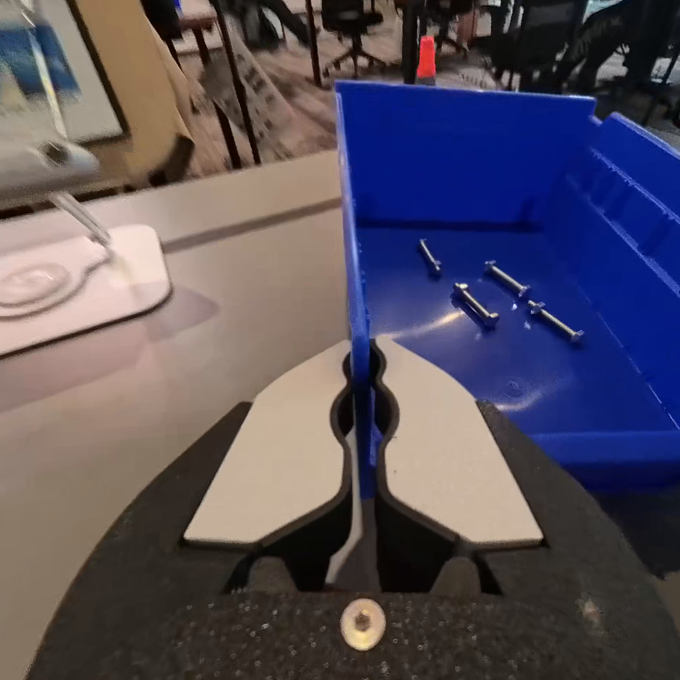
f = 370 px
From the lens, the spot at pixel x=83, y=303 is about 35.5 centimetres away.
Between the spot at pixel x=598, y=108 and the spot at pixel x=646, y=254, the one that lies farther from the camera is the spot at pixel x=598, y=108.
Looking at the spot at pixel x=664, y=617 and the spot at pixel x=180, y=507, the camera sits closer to the spot at pixel x=664, y=617.
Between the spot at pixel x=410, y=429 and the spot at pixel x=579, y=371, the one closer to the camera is the spot at pixel x=410, y=429.
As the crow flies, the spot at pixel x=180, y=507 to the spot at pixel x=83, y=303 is 35.3 centimetres.
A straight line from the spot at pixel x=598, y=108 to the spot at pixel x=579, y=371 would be 367.5 centimetres long.
